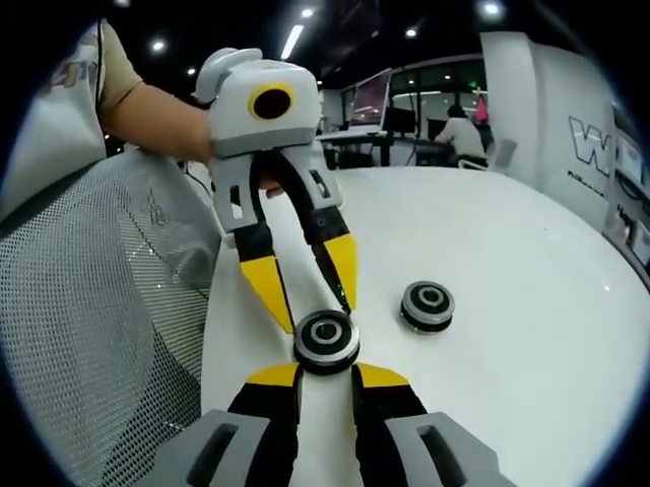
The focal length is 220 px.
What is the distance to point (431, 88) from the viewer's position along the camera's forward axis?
8.501 feet

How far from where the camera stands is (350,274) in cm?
13.2

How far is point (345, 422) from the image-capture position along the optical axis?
94 mm

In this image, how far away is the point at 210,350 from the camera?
0.134 m

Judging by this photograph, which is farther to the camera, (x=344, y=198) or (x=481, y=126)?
(x=481, y=126)

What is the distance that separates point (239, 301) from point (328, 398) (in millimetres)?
115

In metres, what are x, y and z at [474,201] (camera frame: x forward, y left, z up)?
(0.376, -0.320, 0.123)

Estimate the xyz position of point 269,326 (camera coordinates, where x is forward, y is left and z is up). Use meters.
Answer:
(0.156, 0.045, -0.053)

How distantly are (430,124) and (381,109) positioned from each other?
301.0 cm

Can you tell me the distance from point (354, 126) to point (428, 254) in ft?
2.540

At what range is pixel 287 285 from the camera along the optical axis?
19.5cm

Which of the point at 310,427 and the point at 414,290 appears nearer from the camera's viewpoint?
the point at 310,427

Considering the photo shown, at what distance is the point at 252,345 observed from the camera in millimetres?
140

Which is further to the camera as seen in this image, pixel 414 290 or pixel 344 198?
pixel 344 198

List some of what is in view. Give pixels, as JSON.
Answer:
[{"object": "rubber ring", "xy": [300, 342]}]

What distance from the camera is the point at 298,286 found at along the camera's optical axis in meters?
0.193

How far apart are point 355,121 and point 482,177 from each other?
0.559m

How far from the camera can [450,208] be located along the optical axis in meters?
0.334
